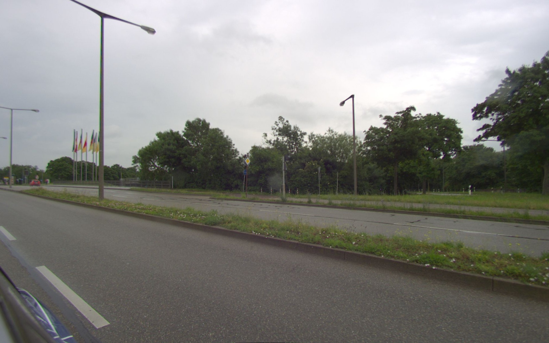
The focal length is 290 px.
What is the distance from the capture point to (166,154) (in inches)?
1497

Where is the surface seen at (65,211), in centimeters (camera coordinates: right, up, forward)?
(-898, -176, 1249)

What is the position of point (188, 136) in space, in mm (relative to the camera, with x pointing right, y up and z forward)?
(-10935, 4435, 38043)

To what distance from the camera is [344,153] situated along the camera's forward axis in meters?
38.7

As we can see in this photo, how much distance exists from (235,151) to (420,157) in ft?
81.4

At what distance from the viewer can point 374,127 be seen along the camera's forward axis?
33.3 meters

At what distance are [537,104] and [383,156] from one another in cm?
1423

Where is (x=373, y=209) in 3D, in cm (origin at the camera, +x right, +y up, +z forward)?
(491, -182, 1364)

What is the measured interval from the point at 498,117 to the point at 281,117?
31767 millimetres

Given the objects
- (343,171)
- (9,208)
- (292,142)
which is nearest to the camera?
(9,208)

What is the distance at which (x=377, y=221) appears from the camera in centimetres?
968

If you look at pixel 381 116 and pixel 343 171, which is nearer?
pixel 381 116

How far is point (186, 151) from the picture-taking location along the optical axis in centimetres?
3753

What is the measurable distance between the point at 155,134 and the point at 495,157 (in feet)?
274

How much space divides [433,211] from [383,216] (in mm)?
2805

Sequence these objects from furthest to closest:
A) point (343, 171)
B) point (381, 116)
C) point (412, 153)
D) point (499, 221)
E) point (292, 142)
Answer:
point (292, 142) > point (343, 171) > point (381, 116) > point (412, 153) > point (499, 221)

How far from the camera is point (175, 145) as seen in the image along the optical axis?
38.5m

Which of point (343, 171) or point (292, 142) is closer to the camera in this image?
point (343, 171)

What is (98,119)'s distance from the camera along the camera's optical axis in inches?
586

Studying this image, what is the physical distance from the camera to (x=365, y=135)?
35465 mm

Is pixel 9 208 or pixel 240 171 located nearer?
pixel 9 208

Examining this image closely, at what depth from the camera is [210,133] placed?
39.8 meters

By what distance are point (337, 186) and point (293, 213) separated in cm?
2533
